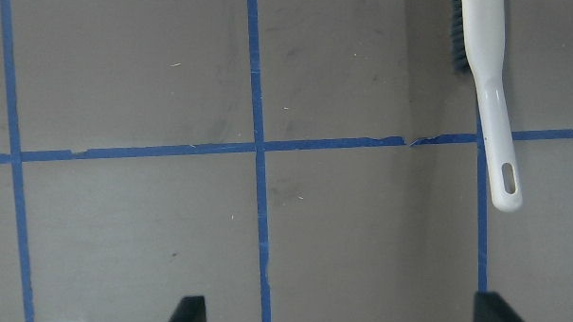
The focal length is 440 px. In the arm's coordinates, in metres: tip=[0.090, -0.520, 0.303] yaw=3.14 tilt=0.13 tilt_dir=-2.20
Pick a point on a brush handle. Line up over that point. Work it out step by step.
Brush handle: at (506, 194)
Where the gripper would land: (297, 202)
Error right in the picture ≈ 0.178 m
Error up in the picture ≈ 0.012 m
Picture right, in the arm's axes = (cos(yaw), sin(yaw)) = (cos(3.14), sin(3.14)) = (-1.000, 0.002)
Picture up, in the arm's axes = (-sin(yaw), cos(yaw)) = (-0.002, -1.000)
Move = error right × picture right + error up × picture up = 0.178 × (-1.000, 0.002) + 0.012 × (-0.002, -1.000) = (-0.178, -0.012) m
Goal = tip + move = (0.090, -0.520) + (-0.178, -0.012) = (-0.088, -0.532) m
Distance to move = √((-0.178)² + (-0.012)²) = 0.178 m
Lined up already (within 0.02 m)? 0.178 ≥ 0.02, so no
